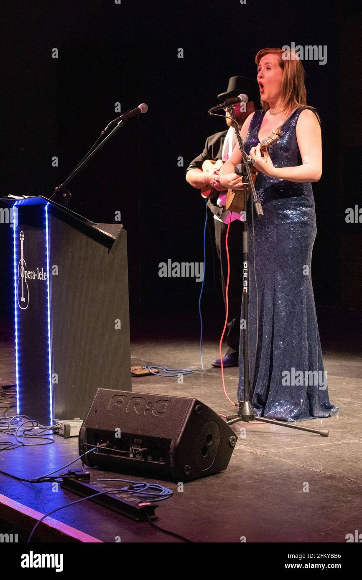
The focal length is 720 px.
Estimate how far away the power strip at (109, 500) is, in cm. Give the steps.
Edge pixels: (63, 475), (155, 518)
Physical span ≈ 36.2 cm
Span in the image = √((155 − 63)² + (518 − 475)²) = 102 px
Depth = focal length × physical span ÷ span in the image = 720 × 36.2 ÷ 102 = 255.5 cm
